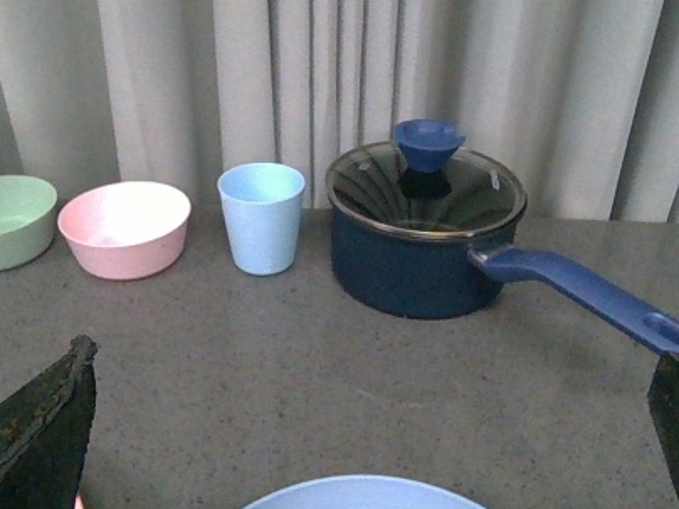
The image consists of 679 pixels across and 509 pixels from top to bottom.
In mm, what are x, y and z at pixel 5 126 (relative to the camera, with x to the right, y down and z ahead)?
(-359, -138, 699)

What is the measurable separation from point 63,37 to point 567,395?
0.553 meters

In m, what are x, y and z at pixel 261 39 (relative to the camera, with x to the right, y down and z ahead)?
(-0.072, -0.197, 0.602)

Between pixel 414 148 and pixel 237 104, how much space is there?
0.196 m

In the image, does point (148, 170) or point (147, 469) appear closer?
point (147, 469)

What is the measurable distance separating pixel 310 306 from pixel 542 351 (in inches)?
7.48

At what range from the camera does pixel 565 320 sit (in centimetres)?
56.8

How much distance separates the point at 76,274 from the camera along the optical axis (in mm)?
599

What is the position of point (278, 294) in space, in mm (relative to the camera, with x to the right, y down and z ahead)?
(-54, 35, 586)

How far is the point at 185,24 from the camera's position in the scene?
62.3cm

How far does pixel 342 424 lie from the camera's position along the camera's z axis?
0.460 m

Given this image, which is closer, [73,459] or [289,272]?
[73,459]

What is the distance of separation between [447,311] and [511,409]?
10.3cm

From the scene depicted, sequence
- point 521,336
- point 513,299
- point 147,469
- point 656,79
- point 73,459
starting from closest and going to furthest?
point 73,459
point 147,469
point 521,336
point 513,299
point 656,79

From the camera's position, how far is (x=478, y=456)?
442mm

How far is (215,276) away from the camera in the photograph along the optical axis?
0.605 meters

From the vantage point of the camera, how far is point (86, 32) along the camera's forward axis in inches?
25.04

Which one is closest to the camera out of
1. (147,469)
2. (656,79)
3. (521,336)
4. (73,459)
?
(73,459)

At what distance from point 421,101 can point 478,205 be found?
150mm

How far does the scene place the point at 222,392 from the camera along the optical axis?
1.576ft

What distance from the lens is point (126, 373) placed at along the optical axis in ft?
1.618

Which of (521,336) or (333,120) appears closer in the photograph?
(521,336)

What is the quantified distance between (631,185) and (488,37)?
22.8cm
